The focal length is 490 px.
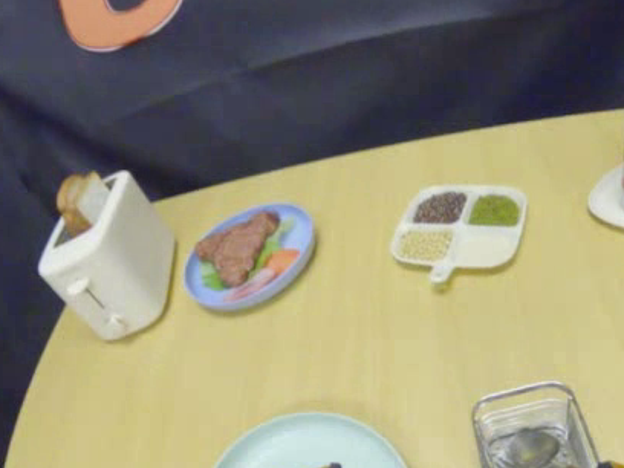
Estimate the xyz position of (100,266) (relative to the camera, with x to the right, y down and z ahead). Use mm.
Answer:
(-274, 40, 580)

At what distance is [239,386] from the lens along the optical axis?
0.521 m

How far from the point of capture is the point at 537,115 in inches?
34.75

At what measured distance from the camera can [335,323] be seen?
1.786 feet

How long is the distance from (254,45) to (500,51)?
0.460m

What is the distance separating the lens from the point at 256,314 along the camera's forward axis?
23.96 inches

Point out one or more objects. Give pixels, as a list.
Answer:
- wire holder (534, 451)

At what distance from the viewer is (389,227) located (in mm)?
655

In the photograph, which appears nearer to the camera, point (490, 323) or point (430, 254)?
point (490, 323)

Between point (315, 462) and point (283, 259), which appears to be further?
point (283, 259)

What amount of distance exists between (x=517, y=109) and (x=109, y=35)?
85.7 centimetres

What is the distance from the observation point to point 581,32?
754mm

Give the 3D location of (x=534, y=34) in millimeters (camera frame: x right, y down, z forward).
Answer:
(376, -437, 778)

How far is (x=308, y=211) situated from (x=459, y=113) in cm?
39.3

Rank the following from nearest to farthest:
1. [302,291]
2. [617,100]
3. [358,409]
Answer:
[358,409]
[302,291]
[617,100]

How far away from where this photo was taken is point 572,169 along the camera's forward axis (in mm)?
620

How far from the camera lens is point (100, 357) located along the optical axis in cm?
65.9

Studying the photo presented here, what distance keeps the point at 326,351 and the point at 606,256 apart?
330 millimetres
